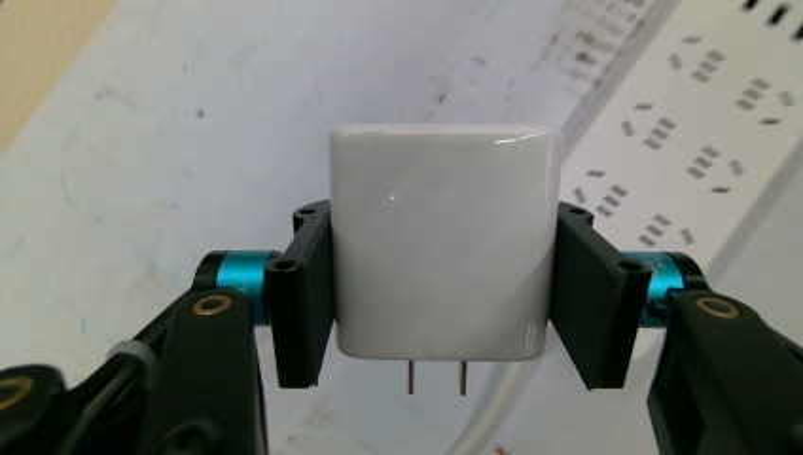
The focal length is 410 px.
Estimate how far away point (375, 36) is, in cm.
25.0
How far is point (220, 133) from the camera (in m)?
0.253
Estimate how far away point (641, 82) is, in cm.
20.8
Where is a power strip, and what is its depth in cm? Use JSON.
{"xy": [699, 122], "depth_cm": 20.4}
